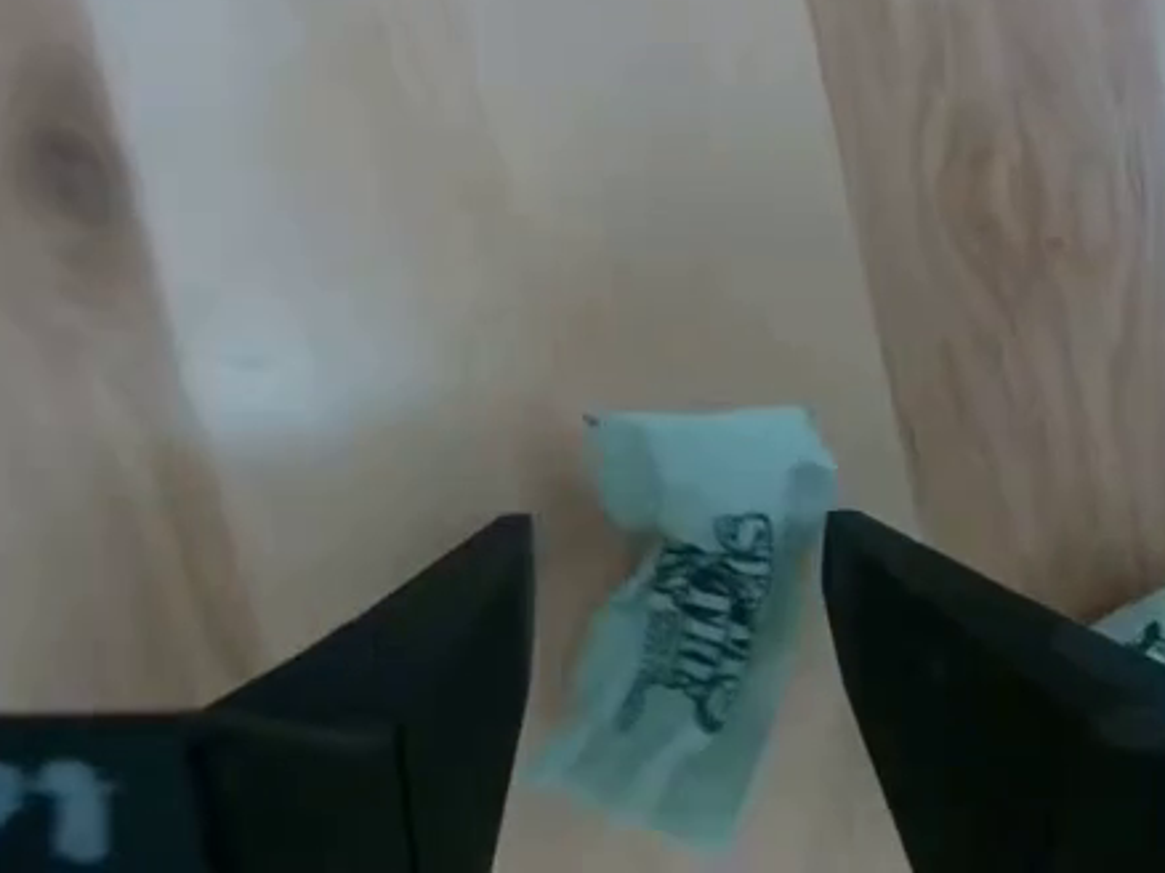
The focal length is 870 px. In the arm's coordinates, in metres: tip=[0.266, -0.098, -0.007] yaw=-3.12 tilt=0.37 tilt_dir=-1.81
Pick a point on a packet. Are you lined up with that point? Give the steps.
Packet: pixel (682, 621)
Going straight down, the gripper lands at: (689, 554)
Gap right in the image: about -0.001 m
Gap up in the image: about -0.009 m
Image right, in the arm's axes = (cos(yaw), sin(yaw)) = (cos(-3.12), sin(-3.12)) = (-1.000, -0.022)
Image up, in the arm's axes = (-sin(yaw), cos(yaw)) = (0.022, -1.000)
Move = gap right * image right + gap up * image up = -0.001 * (-1.000, -0.022) + (-0.009) * (0.022, -1.000) = (0.001, 0.009) m
Goal = tip + move = (0.266, -0.098) + (0.001, 0.009) = (0.267, -0.089) m
Length of the move = sqrt(0.001^2 + 0.009^2) = 0.009 m
Lined up (within 0.02 m)? 0.009 < 0.02, so yes
